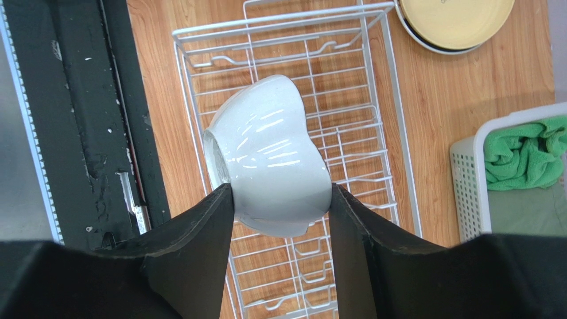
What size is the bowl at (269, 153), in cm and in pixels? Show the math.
Real size ~ 8.5 cm
Opposite edges: (238, 92), (291, 237)
Size in pixels = sqrt((291 - 238)**2 + (237 - 92)**2) = 154 px
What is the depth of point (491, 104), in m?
0.50
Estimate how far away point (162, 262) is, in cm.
6.5
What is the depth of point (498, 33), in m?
0.50
